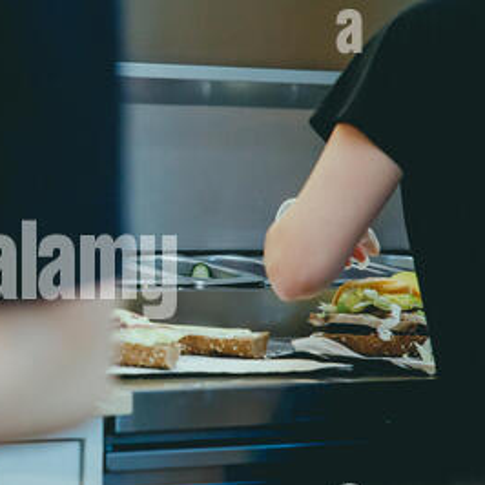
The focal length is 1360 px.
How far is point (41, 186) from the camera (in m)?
1.063
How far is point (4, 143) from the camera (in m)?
1.058
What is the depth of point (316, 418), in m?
1.769
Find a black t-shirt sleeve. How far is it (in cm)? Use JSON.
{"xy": [383, 88], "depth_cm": 147.2}
